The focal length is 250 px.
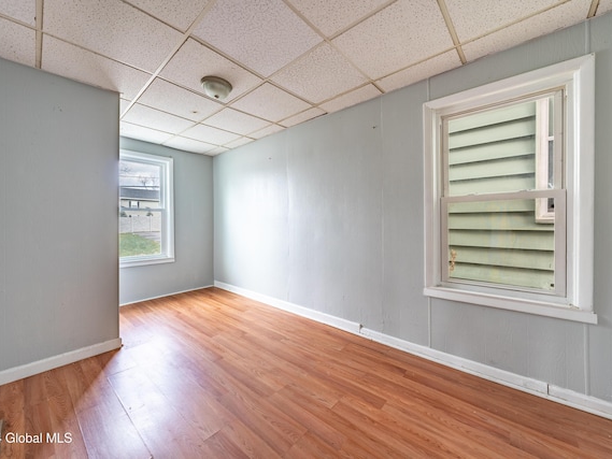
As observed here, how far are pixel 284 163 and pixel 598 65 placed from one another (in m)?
2.79

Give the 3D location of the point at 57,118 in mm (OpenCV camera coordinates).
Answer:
(-2112, -941, 2094)

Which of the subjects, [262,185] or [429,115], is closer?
[429,115]

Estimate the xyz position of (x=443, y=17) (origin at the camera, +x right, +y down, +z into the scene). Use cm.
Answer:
(84, -129, 150)

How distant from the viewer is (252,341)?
2.47 metres

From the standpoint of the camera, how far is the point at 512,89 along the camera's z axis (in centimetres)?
178

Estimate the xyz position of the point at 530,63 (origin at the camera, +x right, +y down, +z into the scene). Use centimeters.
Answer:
(155, -114, 169)

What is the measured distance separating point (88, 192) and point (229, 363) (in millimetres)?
1984

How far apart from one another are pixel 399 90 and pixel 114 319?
11.3 ft

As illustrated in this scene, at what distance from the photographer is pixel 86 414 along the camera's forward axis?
5.01 feet

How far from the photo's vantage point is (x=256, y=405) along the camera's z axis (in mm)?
1593

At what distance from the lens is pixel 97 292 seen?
7.47 feet

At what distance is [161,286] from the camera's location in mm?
3947

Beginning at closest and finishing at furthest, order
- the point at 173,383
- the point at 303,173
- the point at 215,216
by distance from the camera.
the point at 173,383 < the point at 303,173 < the point at 215,216

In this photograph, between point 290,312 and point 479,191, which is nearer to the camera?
point 479,191

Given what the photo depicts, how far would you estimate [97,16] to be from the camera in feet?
4.85

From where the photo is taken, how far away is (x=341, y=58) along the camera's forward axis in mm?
1867

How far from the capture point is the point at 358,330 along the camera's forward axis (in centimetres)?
259

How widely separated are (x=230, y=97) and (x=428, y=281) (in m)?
2.54

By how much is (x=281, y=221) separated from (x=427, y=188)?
1.94m

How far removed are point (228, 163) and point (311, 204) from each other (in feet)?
6.57

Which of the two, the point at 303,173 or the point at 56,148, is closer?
the point at 56,148

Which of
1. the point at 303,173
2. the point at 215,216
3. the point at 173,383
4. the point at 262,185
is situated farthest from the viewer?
the point at 215,216
